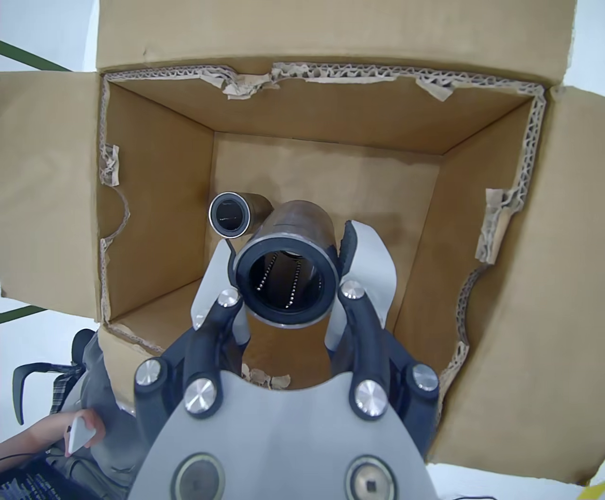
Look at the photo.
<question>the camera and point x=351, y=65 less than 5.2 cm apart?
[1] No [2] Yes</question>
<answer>1</answer>
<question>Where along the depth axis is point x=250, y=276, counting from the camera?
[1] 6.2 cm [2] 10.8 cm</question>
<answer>2</answer>
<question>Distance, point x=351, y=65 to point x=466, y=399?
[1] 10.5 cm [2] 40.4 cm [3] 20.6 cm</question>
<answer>3</answer>
